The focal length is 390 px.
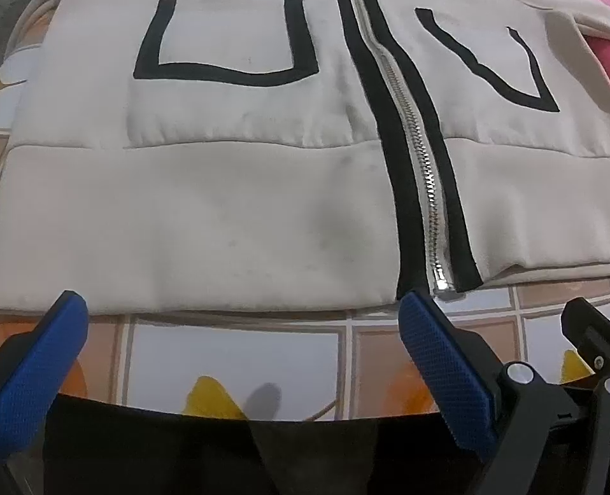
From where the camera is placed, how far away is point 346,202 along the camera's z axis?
18.4 centimetres

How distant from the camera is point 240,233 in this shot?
173 millimetres

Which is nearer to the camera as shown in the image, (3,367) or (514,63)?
(3,367)

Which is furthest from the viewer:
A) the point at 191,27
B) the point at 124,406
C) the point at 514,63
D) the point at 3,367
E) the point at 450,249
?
the point at 514,63

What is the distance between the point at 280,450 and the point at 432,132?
7.13 inches

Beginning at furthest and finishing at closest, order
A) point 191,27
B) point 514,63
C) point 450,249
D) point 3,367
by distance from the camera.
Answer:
1. point 514,63
2. point 191,27
3. point 450,249
4. point 3,367

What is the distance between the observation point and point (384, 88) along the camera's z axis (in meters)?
0.225

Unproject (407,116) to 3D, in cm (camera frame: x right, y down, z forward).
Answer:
(6.1, -7.3, 21.3)

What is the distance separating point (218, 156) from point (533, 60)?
0.291 m

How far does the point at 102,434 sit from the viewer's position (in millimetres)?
141

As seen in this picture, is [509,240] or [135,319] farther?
[509,240]

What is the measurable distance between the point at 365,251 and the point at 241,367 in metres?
0.072

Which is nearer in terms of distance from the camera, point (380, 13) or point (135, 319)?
point (135, 319)

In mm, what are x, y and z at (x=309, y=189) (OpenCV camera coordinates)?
(2, -27, 187)

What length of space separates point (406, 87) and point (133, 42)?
0.182m

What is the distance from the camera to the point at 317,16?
0.830 feet

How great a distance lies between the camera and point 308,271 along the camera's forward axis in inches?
6.64

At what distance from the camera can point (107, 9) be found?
22.5 centimetres

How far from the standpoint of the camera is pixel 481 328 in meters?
0.171

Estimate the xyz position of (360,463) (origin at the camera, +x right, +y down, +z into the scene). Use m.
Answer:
(0.028, 0.098, 0.158)

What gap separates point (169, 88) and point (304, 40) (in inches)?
3.84

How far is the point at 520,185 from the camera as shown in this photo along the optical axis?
0.686ft

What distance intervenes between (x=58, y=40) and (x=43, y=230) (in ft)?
0.506
